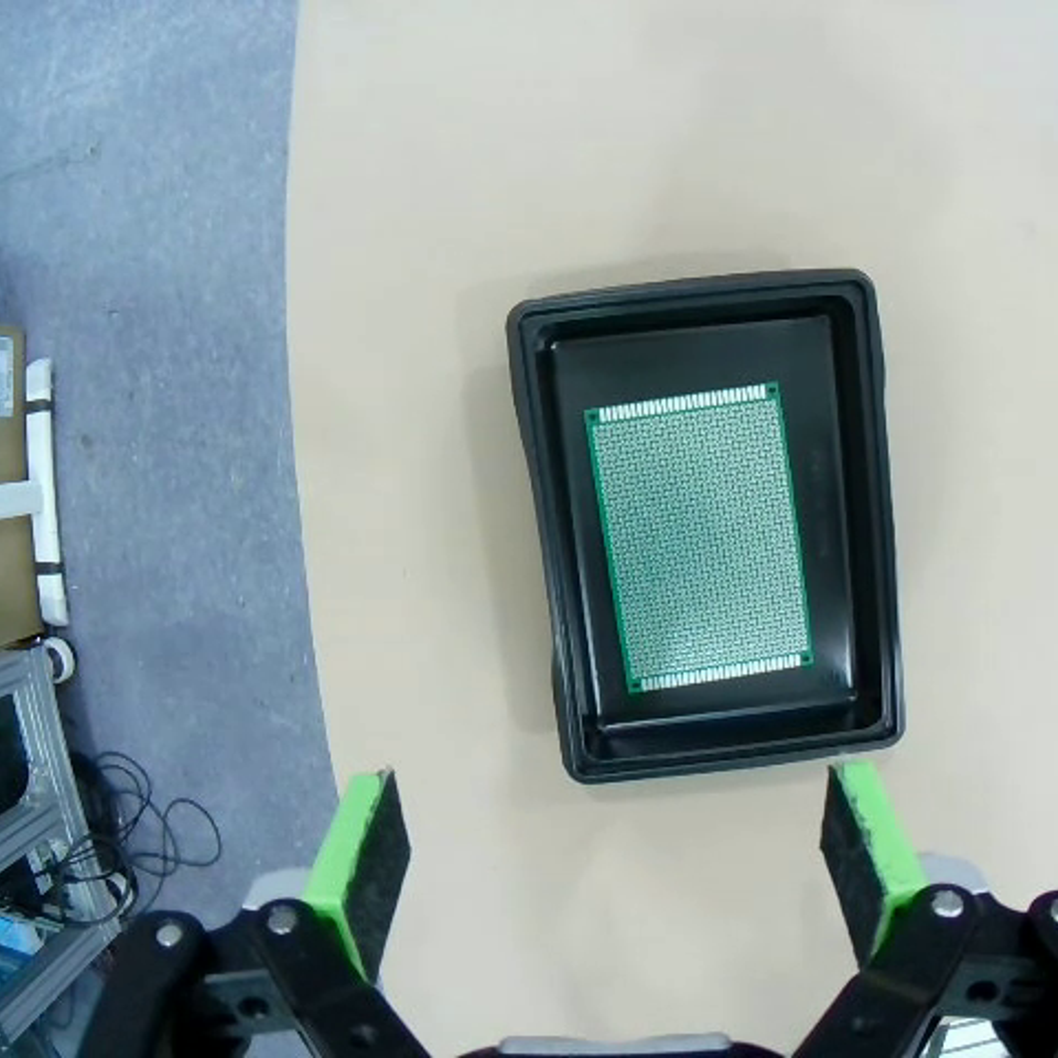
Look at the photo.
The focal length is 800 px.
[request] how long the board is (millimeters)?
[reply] 119 mm
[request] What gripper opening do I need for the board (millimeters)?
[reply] 79 mm
